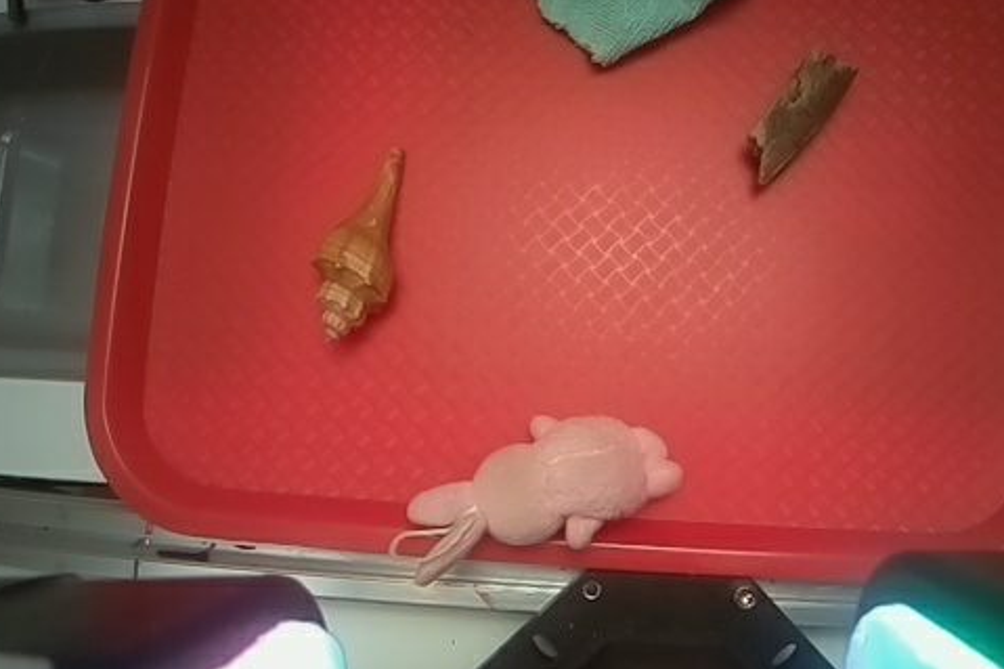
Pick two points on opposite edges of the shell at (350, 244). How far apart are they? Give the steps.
Physical size ≈ 2.5 cm
Opposite edges: (323, 242), (388, 247)
Size in the image = sqrt((388 - 323)^2 + (247 - 242)^2) = 65 px
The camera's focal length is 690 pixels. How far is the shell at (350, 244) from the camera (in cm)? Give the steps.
Depth = focal length * physical size / size in the image = 690 * 2.5 / 65 = 26.5 cm
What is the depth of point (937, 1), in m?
0.304
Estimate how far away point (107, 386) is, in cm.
28.6
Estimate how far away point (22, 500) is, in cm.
29.6
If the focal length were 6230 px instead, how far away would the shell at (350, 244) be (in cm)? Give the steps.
Depth = focal length * physical size / size in the image = 6230 * 2.5 / 65 = 239.6 cm
